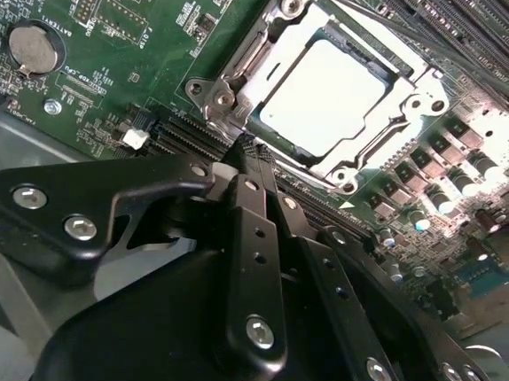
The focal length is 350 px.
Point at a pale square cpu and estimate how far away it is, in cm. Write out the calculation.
Position in the image: (332, 92)
Edges: (293, 143), (355, 60)
Size in pixels = √((355 - 293)² + (143 - 60)²) = 104 px
Real size ≈ 4.3 cm
Depth = focal length · real size / size in pixels = 350 · 4.3 / 104 = 14.5 cm
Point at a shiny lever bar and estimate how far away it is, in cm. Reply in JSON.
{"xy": [247, 53], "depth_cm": 14.2}
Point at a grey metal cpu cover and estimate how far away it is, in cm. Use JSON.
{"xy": [403, 111], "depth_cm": 15.4}
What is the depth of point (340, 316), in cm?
7.4
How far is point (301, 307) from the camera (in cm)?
8.3
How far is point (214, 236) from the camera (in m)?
0.11
